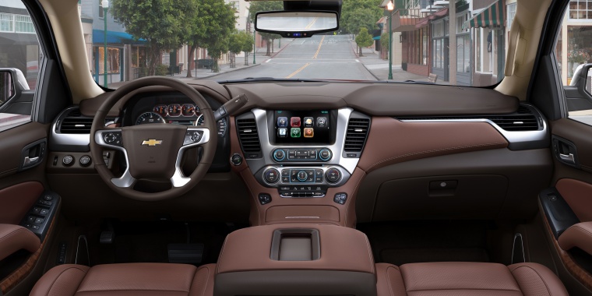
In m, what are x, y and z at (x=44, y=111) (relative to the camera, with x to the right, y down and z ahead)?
(-1.48, -0.21, 3.68)

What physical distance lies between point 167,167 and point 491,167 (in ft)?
6.39

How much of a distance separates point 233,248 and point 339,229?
46 cm

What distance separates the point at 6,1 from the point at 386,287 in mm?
2824

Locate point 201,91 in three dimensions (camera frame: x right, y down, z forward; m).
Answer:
(-0.51, -0.30, 3.35)

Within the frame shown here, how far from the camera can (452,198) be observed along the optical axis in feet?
12.5

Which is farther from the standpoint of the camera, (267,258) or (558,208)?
(558,208)

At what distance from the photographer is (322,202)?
3.47 meters

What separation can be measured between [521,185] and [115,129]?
92.8 inches

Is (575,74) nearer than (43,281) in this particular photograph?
No

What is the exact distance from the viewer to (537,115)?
3.68 metres

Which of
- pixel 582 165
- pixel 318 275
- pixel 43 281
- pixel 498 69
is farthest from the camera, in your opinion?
pixel 498 69

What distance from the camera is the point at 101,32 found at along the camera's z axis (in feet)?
14.9

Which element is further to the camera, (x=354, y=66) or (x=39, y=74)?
(x=354, y=66)

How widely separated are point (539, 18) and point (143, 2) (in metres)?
3.60

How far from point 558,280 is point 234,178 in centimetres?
185

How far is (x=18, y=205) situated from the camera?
3391mm

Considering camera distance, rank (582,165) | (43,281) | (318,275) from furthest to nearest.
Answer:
(582,165) → (43,281) → (318,275)

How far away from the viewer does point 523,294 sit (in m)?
2.46

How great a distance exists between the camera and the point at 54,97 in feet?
12.4

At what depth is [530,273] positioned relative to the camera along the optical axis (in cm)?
257

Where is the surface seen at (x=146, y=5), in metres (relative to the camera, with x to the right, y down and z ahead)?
(-1.44, -1.38, 6.02)

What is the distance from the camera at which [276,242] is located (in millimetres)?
2490
